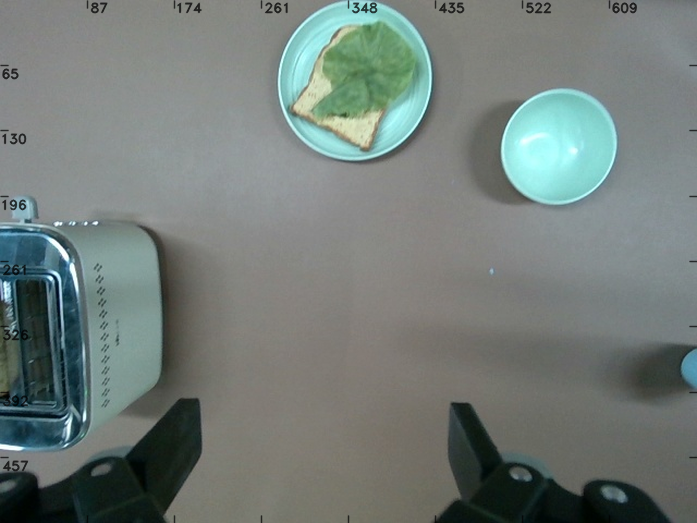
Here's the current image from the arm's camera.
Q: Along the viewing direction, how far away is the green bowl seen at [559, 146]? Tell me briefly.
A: The green bowl seen at [559, 146] sits about 0.541 m away.
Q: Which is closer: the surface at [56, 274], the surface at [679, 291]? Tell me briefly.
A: The nearer one is the surface at [56, 274].
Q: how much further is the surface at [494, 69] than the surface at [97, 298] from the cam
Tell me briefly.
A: I'd say 0.083 m.
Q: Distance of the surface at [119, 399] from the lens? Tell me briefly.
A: Around 0.522 m.
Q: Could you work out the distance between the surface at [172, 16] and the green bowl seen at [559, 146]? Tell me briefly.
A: Approximately 0.547 m.
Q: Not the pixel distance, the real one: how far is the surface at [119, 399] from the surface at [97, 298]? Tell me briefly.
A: About 0.142 m.
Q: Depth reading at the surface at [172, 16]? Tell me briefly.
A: It's 0.573 m away.
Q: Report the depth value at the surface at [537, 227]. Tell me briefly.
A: I'd estimate 0.568 m.
